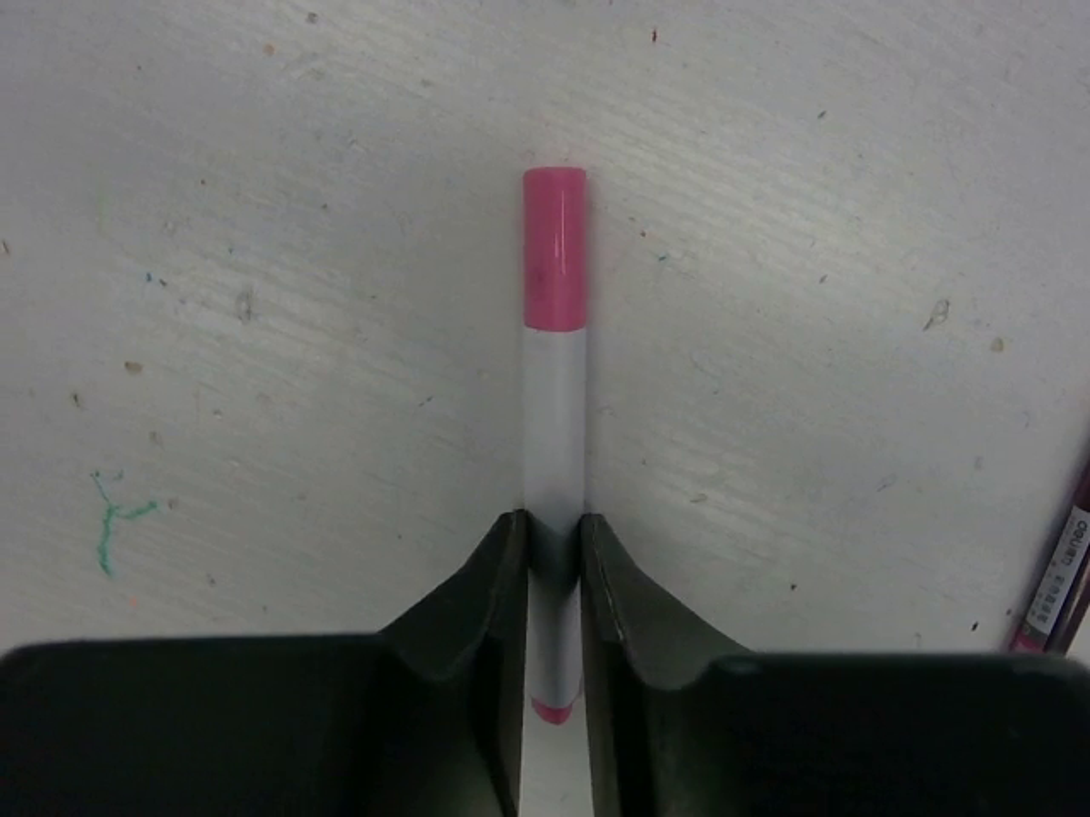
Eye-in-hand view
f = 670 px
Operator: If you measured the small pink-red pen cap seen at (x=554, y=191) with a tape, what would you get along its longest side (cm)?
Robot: 3.0 cm
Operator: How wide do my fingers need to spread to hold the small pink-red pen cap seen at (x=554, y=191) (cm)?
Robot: 1.1 cm
